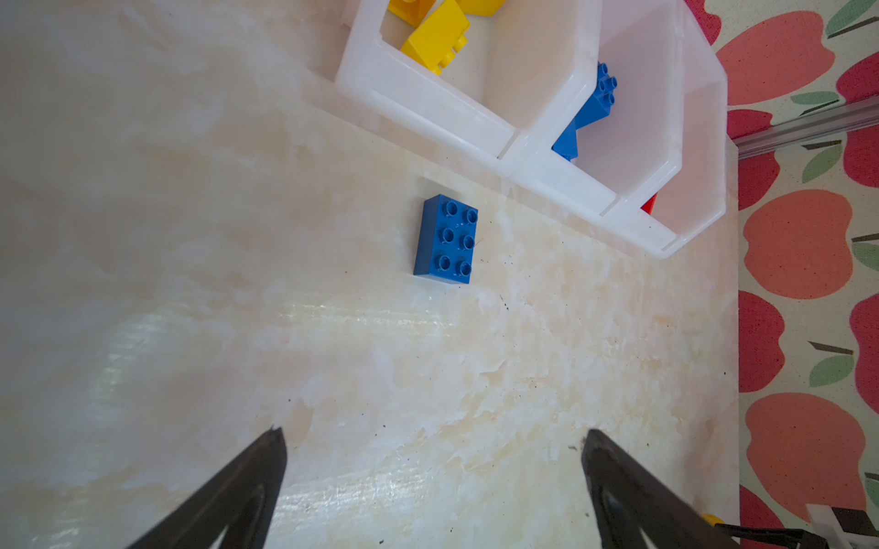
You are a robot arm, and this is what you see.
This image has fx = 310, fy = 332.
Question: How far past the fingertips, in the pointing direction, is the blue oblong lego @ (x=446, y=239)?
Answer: 0.117 meters.

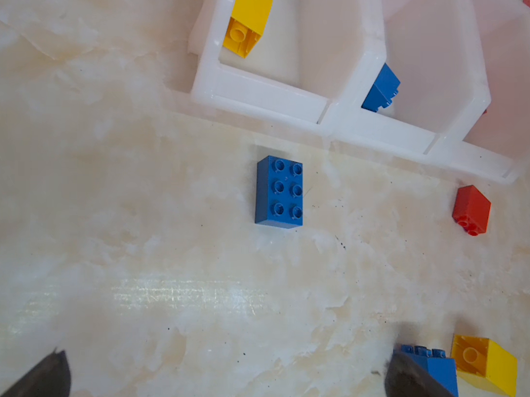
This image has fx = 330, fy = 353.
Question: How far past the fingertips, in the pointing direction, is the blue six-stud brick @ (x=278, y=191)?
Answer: 0.155 meters.

